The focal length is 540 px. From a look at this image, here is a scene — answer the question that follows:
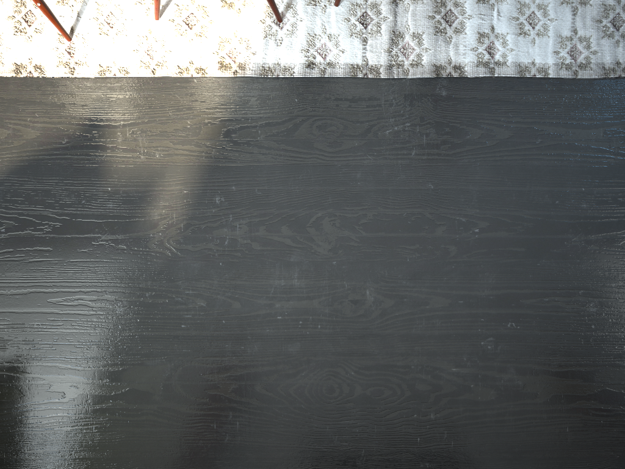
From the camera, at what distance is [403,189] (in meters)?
1.71

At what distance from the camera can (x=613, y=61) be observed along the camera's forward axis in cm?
171

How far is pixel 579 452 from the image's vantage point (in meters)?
1.71

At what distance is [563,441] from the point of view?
1713mm

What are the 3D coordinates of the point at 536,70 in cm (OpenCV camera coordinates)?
(71, -52, 171)

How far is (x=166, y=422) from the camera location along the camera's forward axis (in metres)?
1.71

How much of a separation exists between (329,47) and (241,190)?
531 mm

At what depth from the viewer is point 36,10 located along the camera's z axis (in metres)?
1.71

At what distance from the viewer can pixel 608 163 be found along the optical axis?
1.71m

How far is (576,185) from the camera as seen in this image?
1713mm

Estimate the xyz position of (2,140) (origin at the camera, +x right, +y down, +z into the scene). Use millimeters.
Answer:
(-982, -298, 1713)

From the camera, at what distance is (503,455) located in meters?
1.71

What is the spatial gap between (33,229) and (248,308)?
0.72 meters

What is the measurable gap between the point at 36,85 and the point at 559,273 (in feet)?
5.77

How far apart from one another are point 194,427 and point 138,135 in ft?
3.08

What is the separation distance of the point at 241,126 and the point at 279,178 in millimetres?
204

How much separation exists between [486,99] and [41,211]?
4.77ft

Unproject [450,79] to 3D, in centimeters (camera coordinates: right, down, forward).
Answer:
(44, -49, 171)
